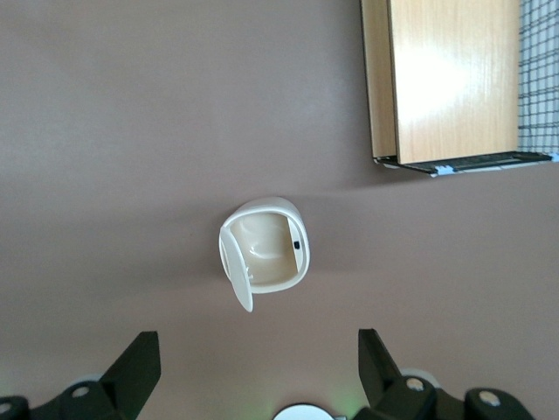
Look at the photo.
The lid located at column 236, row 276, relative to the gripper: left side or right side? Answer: left
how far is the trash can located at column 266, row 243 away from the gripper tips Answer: 39.5 cm
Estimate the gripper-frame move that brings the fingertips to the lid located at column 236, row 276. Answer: 6.3 cm left / 8.9 cm down / 34.1 cm forward
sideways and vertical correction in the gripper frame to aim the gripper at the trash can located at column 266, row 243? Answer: 1.9 cm left / 5.1 cm down
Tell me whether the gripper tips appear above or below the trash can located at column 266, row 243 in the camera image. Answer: below
